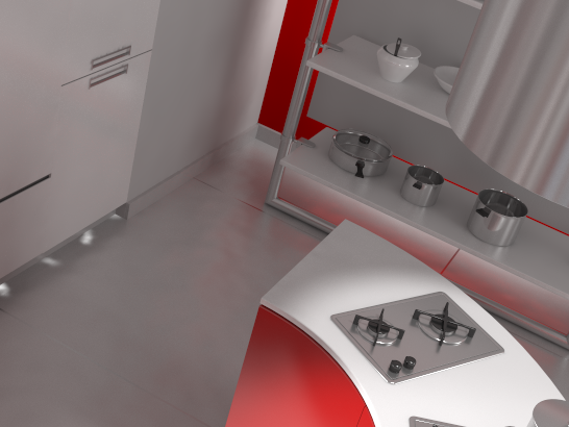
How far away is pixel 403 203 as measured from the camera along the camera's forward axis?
432 cm

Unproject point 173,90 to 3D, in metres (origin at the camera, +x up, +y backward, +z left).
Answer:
(0.57, -4.30, 0.51)

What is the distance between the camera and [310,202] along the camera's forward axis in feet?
16.3

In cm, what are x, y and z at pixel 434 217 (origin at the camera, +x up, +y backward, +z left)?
(-2, -428, -69)

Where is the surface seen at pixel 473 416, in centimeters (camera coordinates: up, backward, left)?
(-54, -241, -50)

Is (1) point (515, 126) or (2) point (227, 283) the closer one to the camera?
(1) point (515, 126)

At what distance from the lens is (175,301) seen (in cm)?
396

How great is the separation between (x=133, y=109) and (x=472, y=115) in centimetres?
239

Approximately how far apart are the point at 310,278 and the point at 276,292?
14 centimetres

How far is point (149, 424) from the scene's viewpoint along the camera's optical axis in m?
3.32

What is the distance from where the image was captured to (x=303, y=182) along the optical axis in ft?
16.8

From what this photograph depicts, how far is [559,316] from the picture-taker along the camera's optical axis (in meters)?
4.60

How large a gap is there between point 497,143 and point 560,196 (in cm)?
16

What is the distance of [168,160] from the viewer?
4575 mm

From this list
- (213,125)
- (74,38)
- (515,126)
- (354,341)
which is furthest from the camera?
(213,125)

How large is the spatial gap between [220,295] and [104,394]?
0.84 meters

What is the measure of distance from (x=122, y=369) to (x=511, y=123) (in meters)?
2.16

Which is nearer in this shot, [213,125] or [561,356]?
[561,356]

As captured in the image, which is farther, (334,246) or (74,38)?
(74,38)

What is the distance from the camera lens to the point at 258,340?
2691 millimetres

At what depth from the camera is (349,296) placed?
2.74 meters

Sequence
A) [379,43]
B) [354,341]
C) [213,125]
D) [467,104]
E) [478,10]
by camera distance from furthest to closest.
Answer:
[213,125]
[379,43]
[478,10]
[354,341]
[467,104]

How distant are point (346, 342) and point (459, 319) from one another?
0.42m
